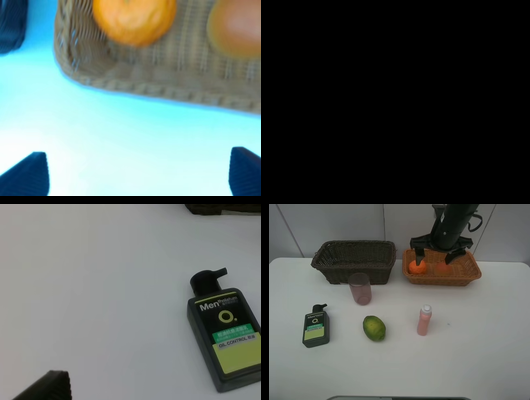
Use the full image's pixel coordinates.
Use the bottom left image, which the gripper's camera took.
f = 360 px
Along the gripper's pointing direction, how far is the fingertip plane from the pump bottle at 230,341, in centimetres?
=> 22.2 centimetres.
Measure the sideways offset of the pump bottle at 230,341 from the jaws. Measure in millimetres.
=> 56 millimetres to the right.
